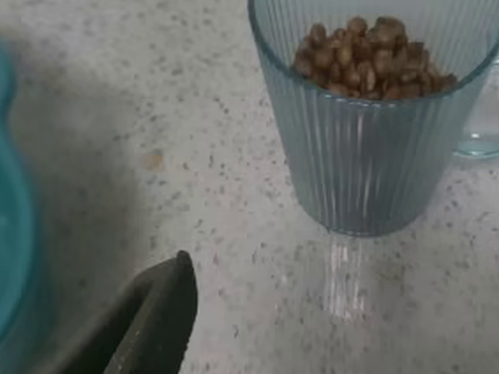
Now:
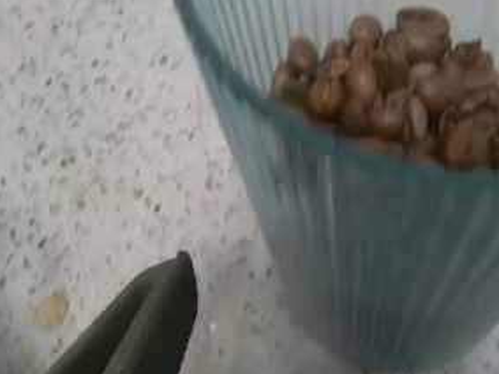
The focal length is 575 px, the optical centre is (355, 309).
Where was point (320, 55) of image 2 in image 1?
[327, 36]
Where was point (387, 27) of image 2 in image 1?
[370, 26]
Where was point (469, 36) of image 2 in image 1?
[417, 37]
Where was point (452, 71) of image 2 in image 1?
[402, 57]
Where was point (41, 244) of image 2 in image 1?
[153, 118]
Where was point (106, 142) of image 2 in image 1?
[204, 61]
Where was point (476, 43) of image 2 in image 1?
[421, 43]
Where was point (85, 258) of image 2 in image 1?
[177, 133]
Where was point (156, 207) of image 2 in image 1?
[225, 110]
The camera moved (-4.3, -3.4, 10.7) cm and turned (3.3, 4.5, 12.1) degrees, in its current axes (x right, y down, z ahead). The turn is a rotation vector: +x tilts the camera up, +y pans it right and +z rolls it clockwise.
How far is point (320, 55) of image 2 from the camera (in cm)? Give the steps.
Same point in image 1: (327, 36)
Lens distortion: small
Corrected for the turn = (327, 36) rotated by (-3.3, -4.5, -12.1) degrees = (230, 89)
Shift in x = 230 - 320 = -90 px
Pixels from centre = 230 - 355 = -125 px
Depth = (focal length · move right - pixels from centre · move ahead) / shift = (575 · (-4.3) - (-125) · 10.7) / (-90) = (-2472.5 - (-1337.5)) / (-90) = -1135 / (-90) = 12.6 cm
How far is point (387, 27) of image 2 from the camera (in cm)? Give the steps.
Same point in image 1: (370, 26)
Lens distortion: small
Corrected for the turn = (370, 26) rotated by (-3.3, -4.5, -12.1) degrees = (270, 72)
Shift in x = 270 - 387 = -117 px
Pixels from centre = 270 - 355 = -85 px
Depth = (focal length · move right - pixels from centre · move ahead) / shift = (575 · (-4.3) - (-85) · 10.7) / (-117) = (-2472.5 - (-909.5)) / (-117) = -1563 / (-117) = 13.4 cm
